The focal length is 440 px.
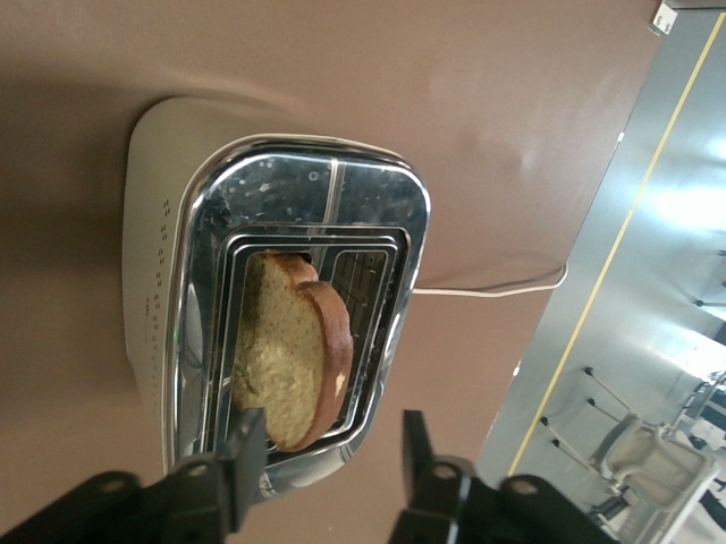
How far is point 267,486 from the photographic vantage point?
0.985ft

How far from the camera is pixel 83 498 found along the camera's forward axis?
0.337 ft

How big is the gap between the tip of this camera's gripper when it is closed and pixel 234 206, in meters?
0.113

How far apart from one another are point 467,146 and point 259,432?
0.460 meters

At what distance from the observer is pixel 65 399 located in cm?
38.5

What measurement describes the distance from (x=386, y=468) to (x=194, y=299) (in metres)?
0.620

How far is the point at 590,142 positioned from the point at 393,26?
16.06 inches

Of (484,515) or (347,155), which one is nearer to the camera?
(484,515)

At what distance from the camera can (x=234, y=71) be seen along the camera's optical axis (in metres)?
0.349

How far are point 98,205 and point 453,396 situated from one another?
61.4 centimetres

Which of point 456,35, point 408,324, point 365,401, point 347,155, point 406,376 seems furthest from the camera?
point 406,376

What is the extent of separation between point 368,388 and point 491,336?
47.1 centimetres

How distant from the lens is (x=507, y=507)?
10.2cm

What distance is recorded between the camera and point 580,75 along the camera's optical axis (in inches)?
22.98

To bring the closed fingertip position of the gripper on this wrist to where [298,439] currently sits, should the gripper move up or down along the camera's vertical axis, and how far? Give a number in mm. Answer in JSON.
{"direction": "down", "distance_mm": 30}

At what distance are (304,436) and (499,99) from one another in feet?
1.495

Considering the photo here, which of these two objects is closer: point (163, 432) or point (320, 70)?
point (163, 432)

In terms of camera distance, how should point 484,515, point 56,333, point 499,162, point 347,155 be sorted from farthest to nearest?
1. point 499,162
2. point 56,333
3. point 347,155
4. point 484,515

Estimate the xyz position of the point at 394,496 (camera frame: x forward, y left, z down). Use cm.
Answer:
(79.4, -5.1, 40.6)

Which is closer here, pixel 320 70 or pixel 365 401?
pixel 365 401

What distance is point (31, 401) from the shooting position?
1.213 ft

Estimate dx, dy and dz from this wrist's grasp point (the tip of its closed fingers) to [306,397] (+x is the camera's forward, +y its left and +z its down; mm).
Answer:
(62, 20, 4)

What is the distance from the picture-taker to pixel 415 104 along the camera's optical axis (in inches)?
18.07

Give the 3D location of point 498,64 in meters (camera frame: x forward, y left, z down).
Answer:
(0.497, -0.151, -0.240)

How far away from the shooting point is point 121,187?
0.339 metres

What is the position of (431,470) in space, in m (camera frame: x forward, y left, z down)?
(0.114, -0.017, 0.052)

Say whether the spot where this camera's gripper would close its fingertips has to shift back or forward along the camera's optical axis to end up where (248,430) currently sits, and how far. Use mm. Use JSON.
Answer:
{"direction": "back", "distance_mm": 25}
